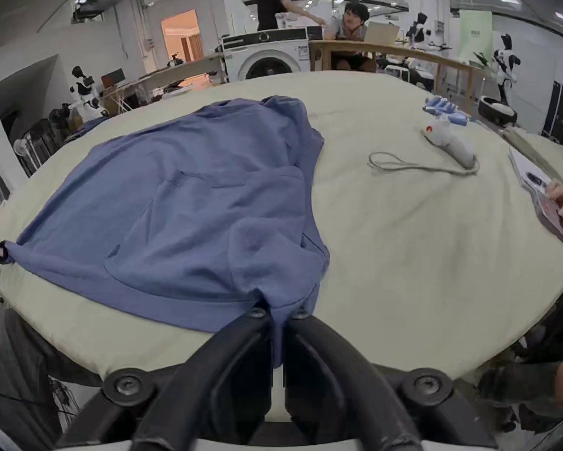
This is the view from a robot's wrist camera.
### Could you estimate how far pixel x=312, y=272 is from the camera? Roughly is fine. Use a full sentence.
The camera sees pixel x=312, y=272 at a depth of 135mm.

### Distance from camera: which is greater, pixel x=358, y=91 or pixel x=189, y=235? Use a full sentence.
Of pixel x=358, y=91 and pixel x=189, y=235, the more remote from the camera is pixel x=358, y=91.

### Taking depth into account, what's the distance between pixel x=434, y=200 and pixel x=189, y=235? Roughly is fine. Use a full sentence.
A straight line from pixel x=434, y=200 to pixel x=189, y=235 would be 248mm long.

